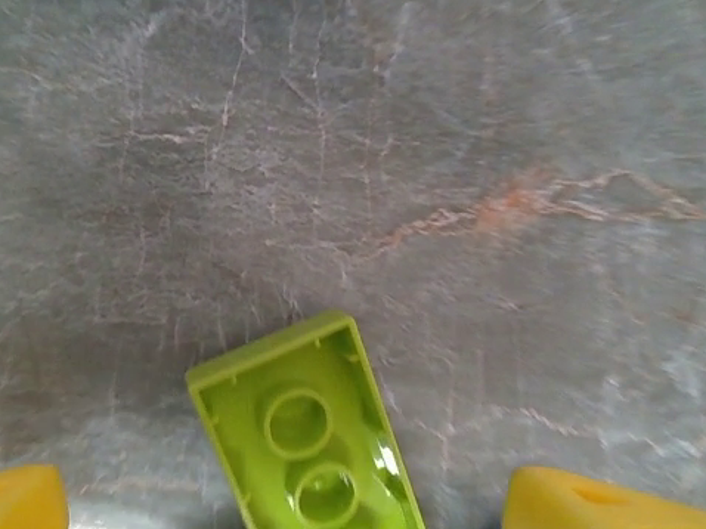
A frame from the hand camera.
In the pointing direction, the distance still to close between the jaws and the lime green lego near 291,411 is 1.8 centimeters.
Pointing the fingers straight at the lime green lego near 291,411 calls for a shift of 0.1 centimeters to the right and 0.2 centimeters up.
